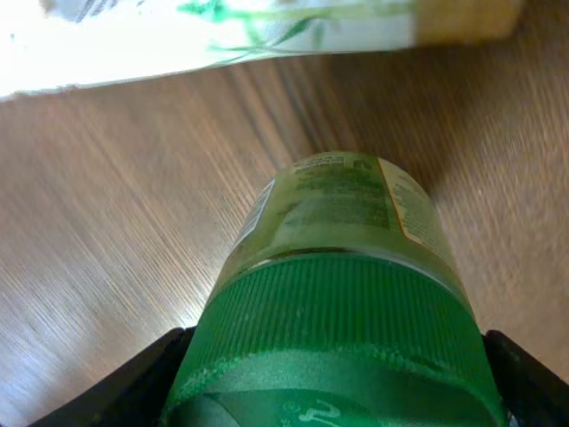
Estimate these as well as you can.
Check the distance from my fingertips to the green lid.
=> 3.9 centimeters.
